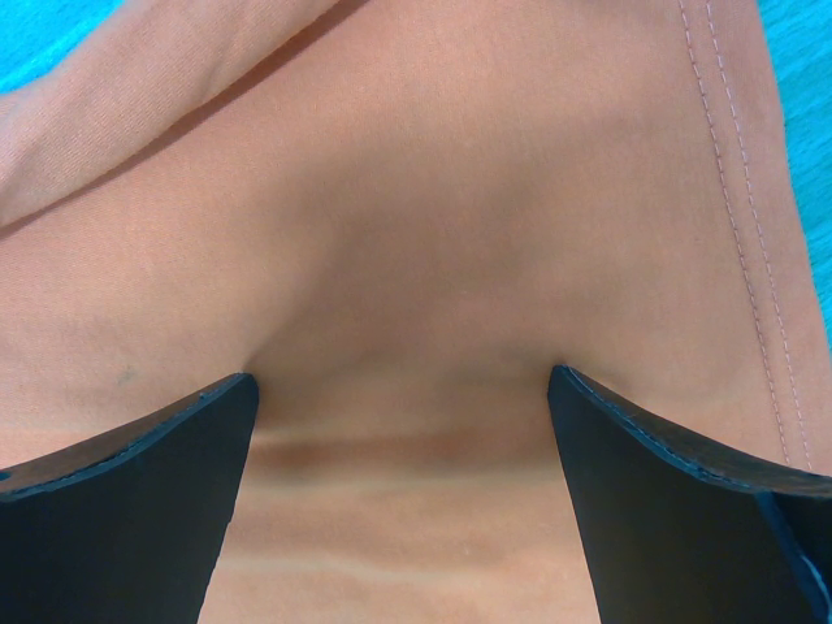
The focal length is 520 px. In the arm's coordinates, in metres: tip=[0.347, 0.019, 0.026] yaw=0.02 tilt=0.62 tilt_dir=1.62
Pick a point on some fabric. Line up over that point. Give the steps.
Fabric: at (403, 325)
Where the gripper would land: (401, 377)
Error right in the image ≈ 0.000 m
Error up in the image ≈ 0.016 m
Image right, in the arm's axes = (cos(yaw), sin(yaw)) = (cos(0.02), sin(0.02)) = (1.000, 0.020)
Image up, in the arm's axes = (-sin(yaw), cos(yaw)) = (-0.020, 1.000)
Move = error right · image right + error up · image up = 0.000 · (1.000, 0.020) + 0.016 · (-0.020, 1.000) = (0.000, 0.016) m
Goal = tip + move = (0.347, 0.019) + (0.000, 0.016) = (0.347, 0.035) m
Length of the move = √(0.000² + 0.016²) = 0.016 m
Lined up to begin with (within 0.02 m)? 0.016 < 0.02, so yes
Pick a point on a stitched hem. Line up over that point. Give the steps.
Stitched hem: at (741, 195)
Where the gripper would land: (401, 377)
Error right in the image ≈ 0.092 m
Error up in the image ≈ 0.052 m
Image right, in the arm's axes = (cos(yaw), sin(yaw)) = (cos(0.02), sin(0.02)) = (1.000, 0.020)
Image up, in the arm's axes = (-sin(yaw), cos(yaw)) = (-0.020, 1.000)
Move = error right · image right + error up · image up = 0.092 · (1.000, 0.020) + 0.052 · (-0.020, 1.000) = (0.091, 0.054) m
Goal = tip + move = (0.347, 0.019) + (0.091, 0.054) = (0.438, 0.073) m
Length of the move = √(0.091² + 0.054²) = 0.106 m
Lined up to begin with (within 0.02 m)? 0.106 ≥ 0.02, so no
